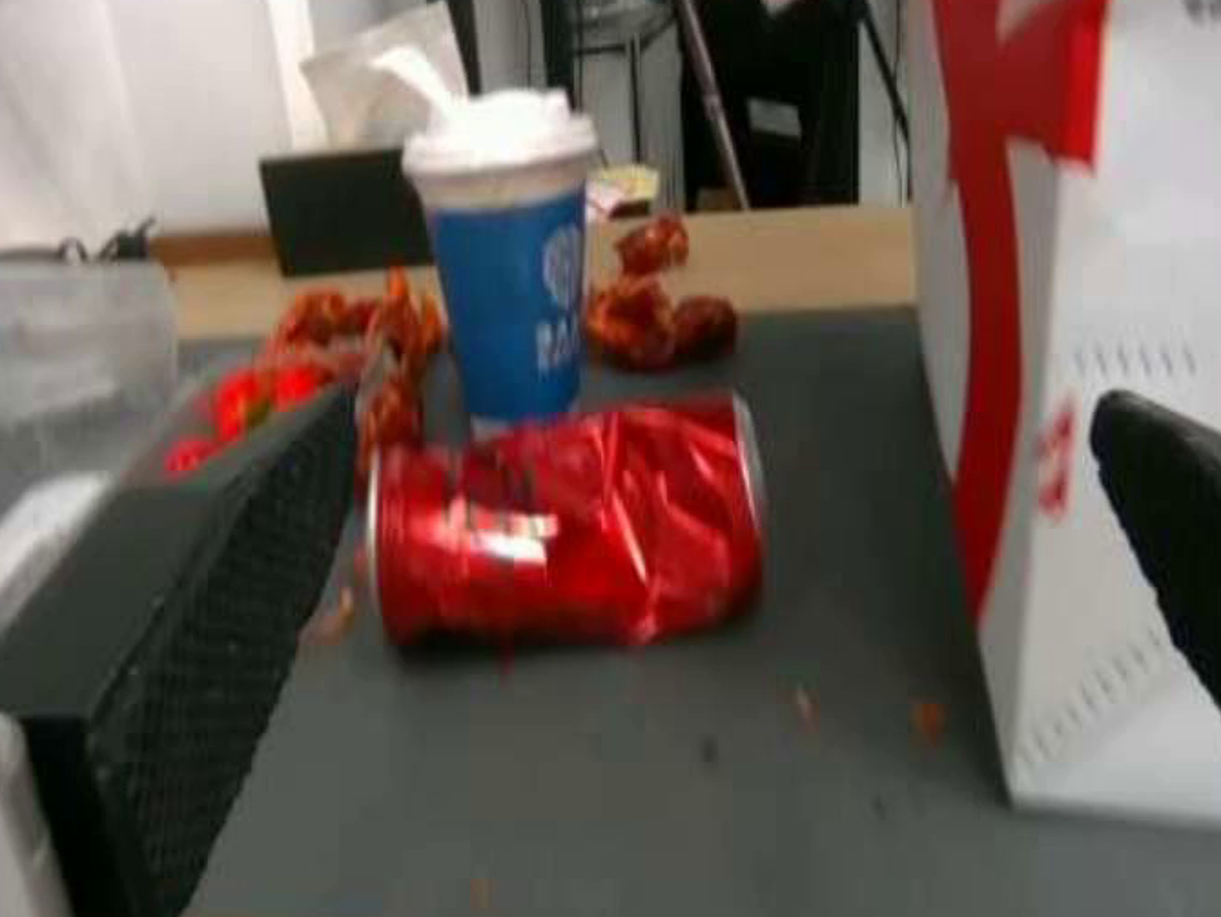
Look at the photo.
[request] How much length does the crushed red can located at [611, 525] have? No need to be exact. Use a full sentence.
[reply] The span of the crushed red can located at [611, 525] along its longest direction is 138 mm.
